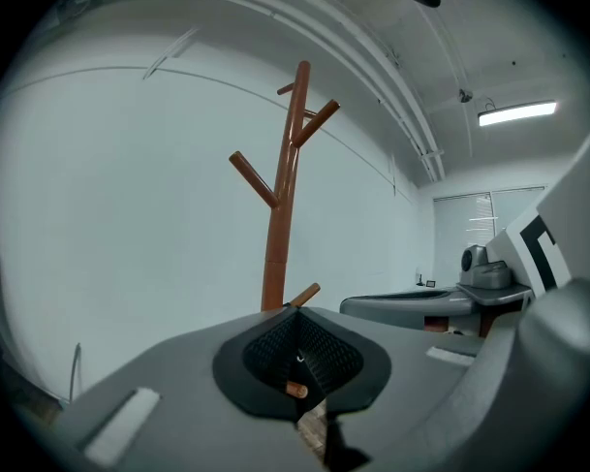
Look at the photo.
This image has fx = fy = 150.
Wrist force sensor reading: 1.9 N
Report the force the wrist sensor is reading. The wrist sensor reads 1.9 N.
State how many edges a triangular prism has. Nine
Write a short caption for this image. Gripper's view of a pegged rack indoors
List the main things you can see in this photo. A brown wooden rack with pegs, a grey and black gripper, a pale wall, ceiling pipes, a lit ceiling light and some grey equipment are in view.
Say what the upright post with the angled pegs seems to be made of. Brown wood
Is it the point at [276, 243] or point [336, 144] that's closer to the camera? point at [276, 243]
